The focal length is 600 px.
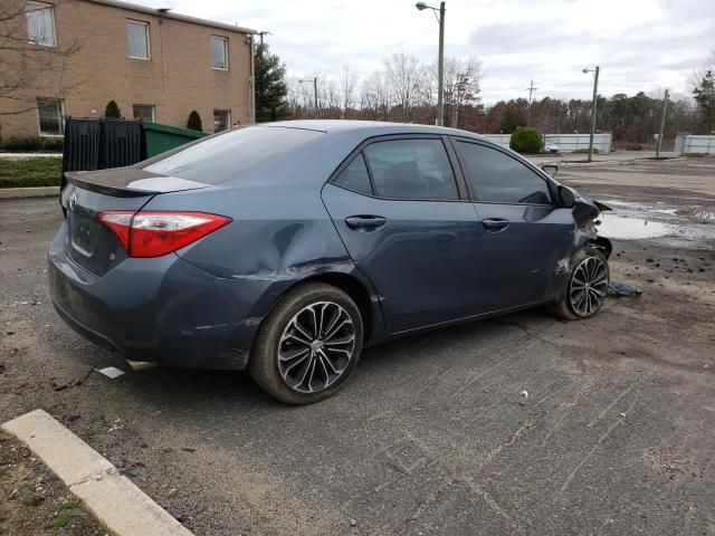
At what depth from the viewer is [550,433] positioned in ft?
10.5

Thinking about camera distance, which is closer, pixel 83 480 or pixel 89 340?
pixel 83 480

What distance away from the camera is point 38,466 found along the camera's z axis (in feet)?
8.86

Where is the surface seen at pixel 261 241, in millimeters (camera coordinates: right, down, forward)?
(-492, -135, 3094)

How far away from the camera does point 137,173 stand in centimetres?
362

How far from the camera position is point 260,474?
2750mm

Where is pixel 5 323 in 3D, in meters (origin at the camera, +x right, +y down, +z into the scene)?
(-2.71, 0.42, 4.62)

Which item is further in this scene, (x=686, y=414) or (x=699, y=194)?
(x=699, y=194)

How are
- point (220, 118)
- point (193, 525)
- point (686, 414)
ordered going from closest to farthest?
point (193, 525)
point (686, 414)
point (220, 118)

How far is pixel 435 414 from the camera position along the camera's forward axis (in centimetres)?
337

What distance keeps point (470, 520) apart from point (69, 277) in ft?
7.91

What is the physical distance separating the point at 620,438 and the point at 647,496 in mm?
531

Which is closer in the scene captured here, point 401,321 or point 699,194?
point 401,321

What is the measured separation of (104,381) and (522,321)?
3.30 m

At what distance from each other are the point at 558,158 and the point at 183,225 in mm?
45274

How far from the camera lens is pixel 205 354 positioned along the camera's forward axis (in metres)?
3.07

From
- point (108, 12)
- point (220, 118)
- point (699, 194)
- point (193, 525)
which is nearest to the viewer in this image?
point (193, 525)

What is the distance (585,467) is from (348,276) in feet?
5.17

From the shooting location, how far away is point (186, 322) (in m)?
2.96

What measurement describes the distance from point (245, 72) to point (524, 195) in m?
29.8

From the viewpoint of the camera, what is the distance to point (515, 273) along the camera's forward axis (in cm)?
440

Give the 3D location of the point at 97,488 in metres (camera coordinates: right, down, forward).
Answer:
(-1.09, 0.92, 2.52)

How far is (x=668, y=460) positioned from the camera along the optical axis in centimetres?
297
